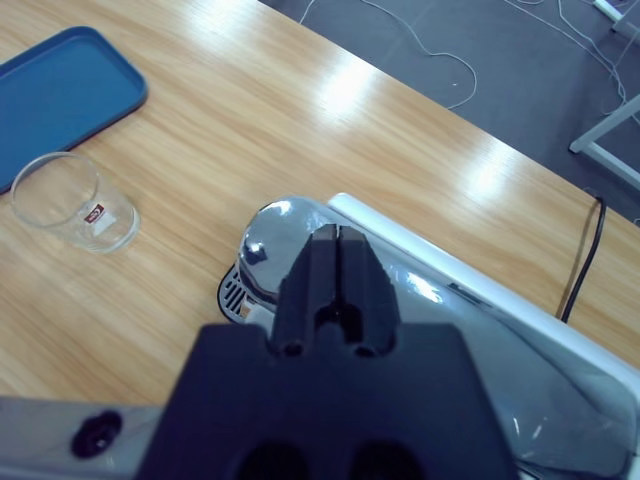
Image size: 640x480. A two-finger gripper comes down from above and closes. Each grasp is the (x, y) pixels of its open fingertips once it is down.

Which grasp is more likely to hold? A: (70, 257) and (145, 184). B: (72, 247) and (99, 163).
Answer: B

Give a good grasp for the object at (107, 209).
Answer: [[34, 239], [110, 168]]

